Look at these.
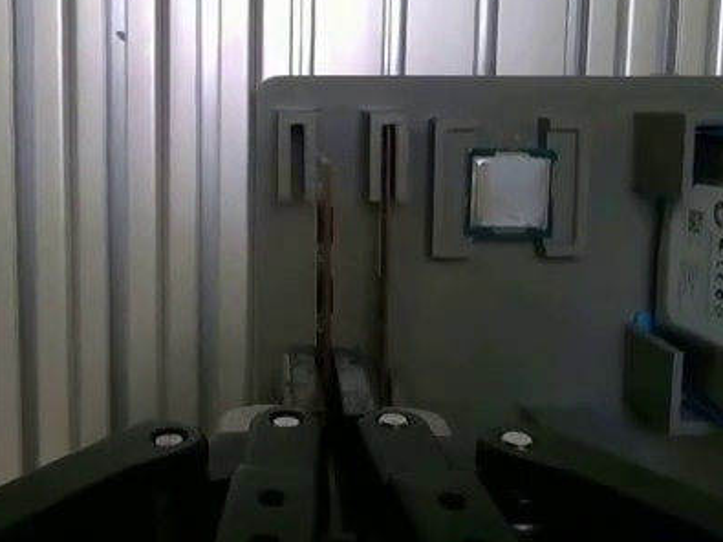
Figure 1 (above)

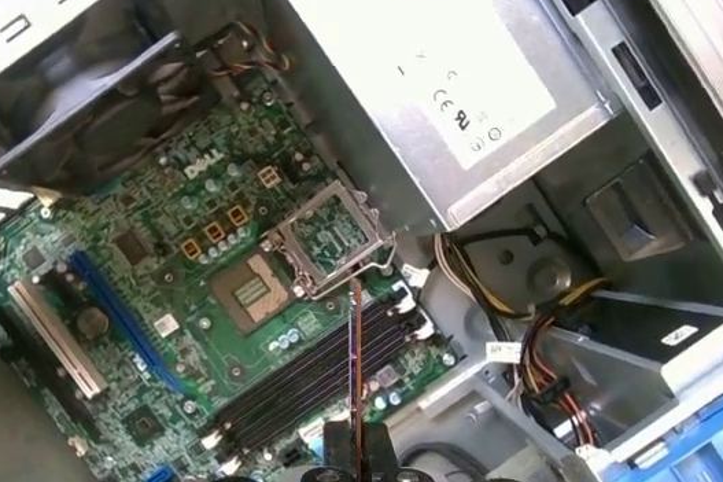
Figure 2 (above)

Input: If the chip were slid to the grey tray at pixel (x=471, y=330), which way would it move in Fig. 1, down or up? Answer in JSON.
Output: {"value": "down"}
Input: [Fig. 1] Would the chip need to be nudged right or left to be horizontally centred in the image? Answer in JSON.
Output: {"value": "left"}
